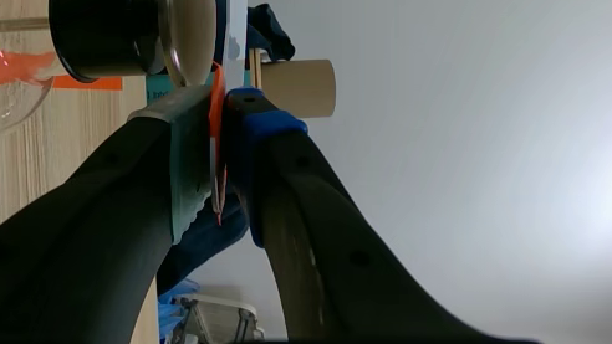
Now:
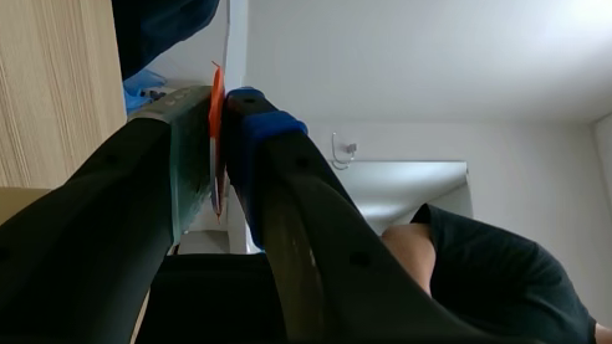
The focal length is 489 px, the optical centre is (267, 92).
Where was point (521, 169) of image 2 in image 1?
out of view
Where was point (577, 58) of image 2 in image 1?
out of view
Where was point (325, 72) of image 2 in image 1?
hidden
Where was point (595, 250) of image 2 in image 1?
out of view
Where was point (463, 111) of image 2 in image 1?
[522, 315]
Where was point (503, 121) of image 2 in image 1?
[571, 327]
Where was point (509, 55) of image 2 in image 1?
[559, 251]
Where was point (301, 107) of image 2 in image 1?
hidden
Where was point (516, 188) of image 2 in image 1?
out of view
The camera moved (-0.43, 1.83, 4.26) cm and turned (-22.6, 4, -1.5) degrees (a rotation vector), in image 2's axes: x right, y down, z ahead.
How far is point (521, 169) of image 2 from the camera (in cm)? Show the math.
Match in image 1: out of view, so can't triangulate
Estimated depth: about 240.5 cm
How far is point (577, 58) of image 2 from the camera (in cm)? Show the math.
Match in image 1: out of view, so can't triangulate
Estimated depth: about 184.0 cm
